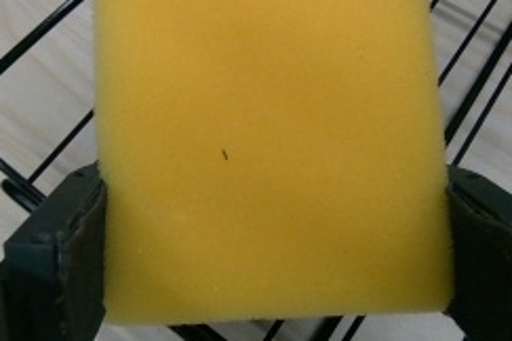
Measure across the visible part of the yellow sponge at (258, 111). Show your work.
Real size ≈ 6.6 cm
Endpoints: (99, 119), (438, 102)
Size in pixels = √((438 − 99)² + (119 − 102)²) = 339 px
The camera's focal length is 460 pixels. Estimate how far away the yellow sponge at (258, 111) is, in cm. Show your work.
Depth = focal length × real size ÷ size in pixels = 460 × 6.6 ÷ 339 = 9.0 cm
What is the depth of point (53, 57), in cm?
20.1
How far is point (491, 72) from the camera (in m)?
0.20
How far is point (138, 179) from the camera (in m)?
0.09
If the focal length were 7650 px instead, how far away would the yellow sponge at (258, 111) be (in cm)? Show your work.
Depth = focal length × real size ÷ size in pixels = 7650 × 6.6 ÷ 339 = 148.9 cm
